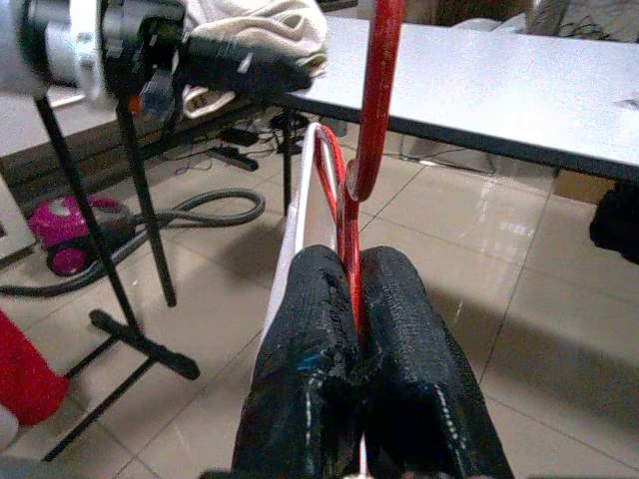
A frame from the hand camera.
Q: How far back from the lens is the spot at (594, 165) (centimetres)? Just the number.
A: 37.9
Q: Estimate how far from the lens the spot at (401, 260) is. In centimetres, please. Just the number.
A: 8.4
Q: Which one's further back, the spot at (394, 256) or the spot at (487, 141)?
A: spot at (487, 141)
